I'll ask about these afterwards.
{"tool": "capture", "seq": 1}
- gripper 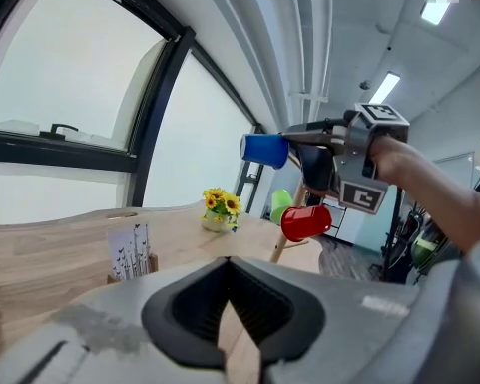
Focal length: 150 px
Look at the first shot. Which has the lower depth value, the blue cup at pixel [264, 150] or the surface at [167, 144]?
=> the blue cup at pixel [264, 150]
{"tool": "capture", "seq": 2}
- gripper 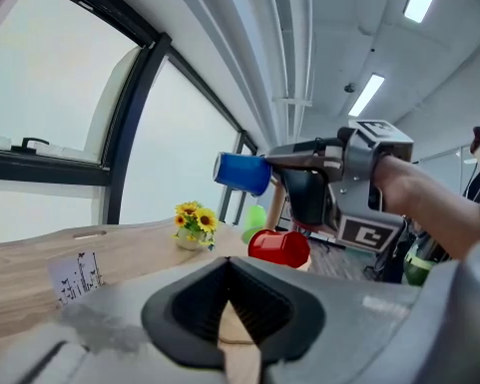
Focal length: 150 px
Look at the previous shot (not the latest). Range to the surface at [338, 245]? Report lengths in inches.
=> ~133.2 inches
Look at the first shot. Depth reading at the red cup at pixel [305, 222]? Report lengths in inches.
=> ~10.3 inches
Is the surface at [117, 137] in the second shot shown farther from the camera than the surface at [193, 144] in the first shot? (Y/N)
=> N
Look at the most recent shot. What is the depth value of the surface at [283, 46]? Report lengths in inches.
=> ~31.2 inches
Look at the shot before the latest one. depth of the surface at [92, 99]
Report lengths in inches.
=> ~16.8 inches
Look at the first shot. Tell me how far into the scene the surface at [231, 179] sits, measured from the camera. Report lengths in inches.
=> ~80.8 inches
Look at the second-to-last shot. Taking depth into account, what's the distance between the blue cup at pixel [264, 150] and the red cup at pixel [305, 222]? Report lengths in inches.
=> ~5.9 inches
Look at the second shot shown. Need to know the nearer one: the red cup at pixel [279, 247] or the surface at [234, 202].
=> the red cup at pixel [279, 247]
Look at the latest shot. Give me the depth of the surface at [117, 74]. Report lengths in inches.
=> ~19.6 inches
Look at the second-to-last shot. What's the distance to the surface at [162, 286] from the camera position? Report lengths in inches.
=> ~2.4 inches
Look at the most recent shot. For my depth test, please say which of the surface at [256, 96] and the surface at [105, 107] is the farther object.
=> the surface at [256, 96]
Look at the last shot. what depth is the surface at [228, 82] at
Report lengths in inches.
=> ~40.6 inches
